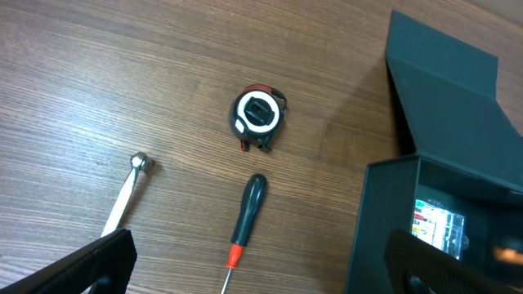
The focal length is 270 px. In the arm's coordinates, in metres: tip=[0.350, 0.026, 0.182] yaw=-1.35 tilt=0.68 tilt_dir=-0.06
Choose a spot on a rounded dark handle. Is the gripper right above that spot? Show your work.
Rounded dark handle: pixel (255, 191)
Where the gripper would land: (219, 213)
Gap right in the image ≈ 0.035 m
Gap up in the image ≈ 0.024 m
Image right, in the arm's axes = (cos(yaw), sin(yaw)) = (cos(-1.35), sin(-1.35)) = (0.219, -0.976)
Image up, in the arm's axes = (-sin(yaw), cos(yaw)) = (0.976, 0.219)
Move = gap right × image right + gap up × image up = 0.035 × (0.219, -0.976) + 0.024 × (0.976, 0.219) = (0.031, -0.029) m
Target = tip + move = (0.350, 0.026) + (0.031, -0.029) = (0.381, -0.003) m
Distance to move = √(0.031² + (-0.029)²) = 0.042 m
Lined up (within 0.02 m)? 0.042 ≥ 0.02, so no
